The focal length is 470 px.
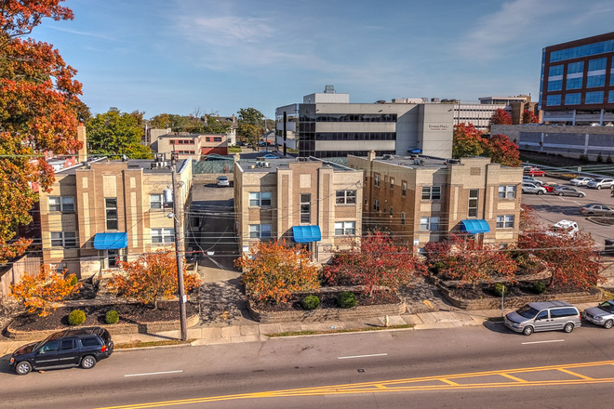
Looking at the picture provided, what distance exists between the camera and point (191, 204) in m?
53.3

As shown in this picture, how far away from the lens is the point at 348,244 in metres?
39.0

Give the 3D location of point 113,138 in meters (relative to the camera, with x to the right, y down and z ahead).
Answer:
(-32.49, -11.20, 79.31)

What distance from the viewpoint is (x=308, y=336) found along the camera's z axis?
93.8ft

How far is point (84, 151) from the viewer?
40375mm

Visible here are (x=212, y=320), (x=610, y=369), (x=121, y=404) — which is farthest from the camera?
(x=212, y=320)

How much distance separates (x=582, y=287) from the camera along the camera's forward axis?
3538 cm

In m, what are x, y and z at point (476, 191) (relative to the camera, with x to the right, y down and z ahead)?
(14.78, -1.09, 41.03)

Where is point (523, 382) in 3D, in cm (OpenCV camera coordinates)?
(1047, 863, 2281)

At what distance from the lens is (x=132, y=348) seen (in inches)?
1051

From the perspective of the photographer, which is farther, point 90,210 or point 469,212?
point 469,212

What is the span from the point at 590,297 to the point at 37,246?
4191 cm

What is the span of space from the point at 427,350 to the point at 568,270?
46.9 feet

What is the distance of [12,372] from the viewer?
23.8 metres

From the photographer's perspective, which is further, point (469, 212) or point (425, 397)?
point (469, 212)

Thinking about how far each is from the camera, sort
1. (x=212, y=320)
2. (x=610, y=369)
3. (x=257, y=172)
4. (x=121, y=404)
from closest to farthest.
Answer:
(x=121, y=404)
(x=610, y=369)
(x=212, y=320)
(x=257, y=172)

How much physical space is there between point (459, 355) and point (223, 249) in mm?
24527

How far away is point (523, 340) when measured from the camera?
28.4m

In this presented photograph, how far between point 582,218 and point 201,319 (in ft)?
158

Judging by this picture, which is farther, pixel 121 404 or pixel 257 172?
pixel 257 172

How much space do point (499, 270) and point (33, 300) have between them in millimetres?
29900

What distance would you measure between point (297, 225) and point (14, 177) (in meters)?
20.0

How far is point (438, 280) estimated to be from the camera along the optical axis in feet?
121
